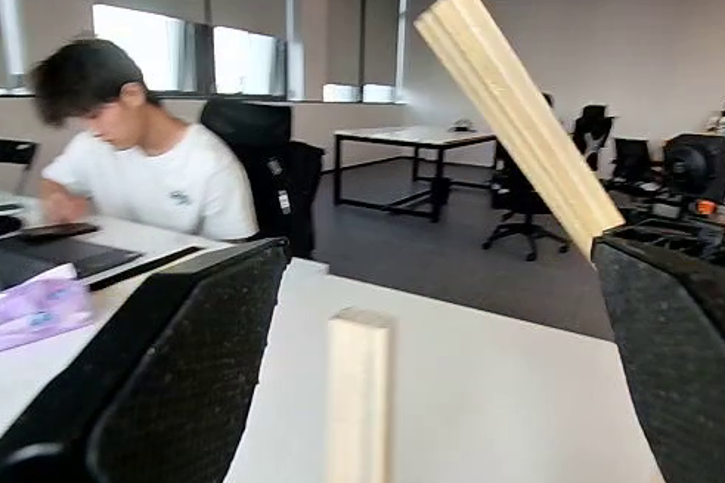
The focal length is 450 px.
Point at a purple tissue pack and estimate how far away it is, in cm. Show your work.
Position in the image: (50, 305)
Opposite edges: (21, 284), (39, 338)
Span in pixels = √((39 - 21)² + (338 - 284)²) = 57 px
True span ≈ 7.6 cm
Distance = focal length × true span / span in pixels = 450 × 7.6 / 57 = 60.0 cm
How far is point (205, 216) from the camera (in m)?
1.024
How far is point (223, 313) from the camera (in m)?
0.071
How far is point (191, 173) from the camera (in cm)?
100.9
